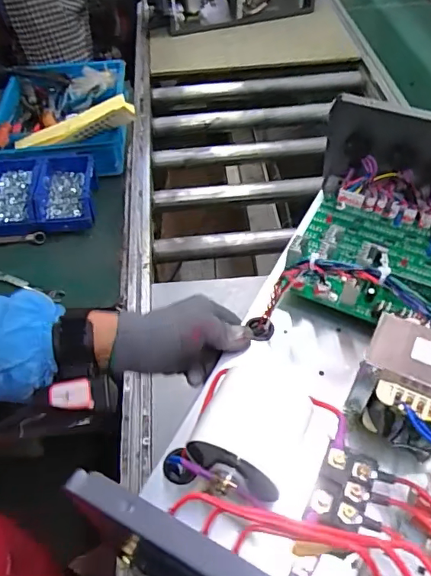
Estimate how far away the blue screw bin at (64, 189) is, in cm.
93.3
